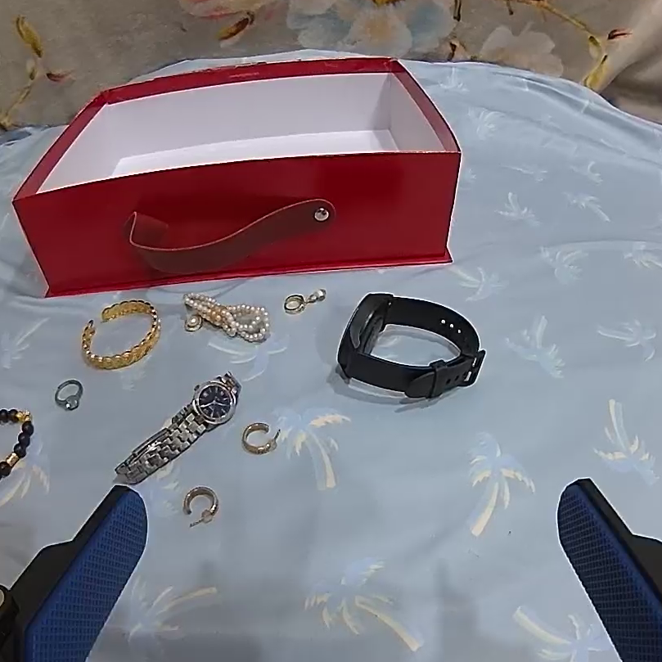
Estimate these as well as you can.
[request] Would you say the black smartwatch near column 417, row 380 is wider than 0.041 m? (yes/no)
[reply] Yes
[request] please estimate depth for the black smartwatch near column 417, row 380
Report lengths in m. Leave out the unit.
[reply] 0.273
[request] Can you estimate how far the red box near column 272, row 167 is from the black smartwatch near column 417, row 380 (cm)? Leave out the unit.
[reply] 16.5
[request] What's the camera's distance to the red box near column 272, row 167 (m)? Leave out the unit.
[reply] 0.311
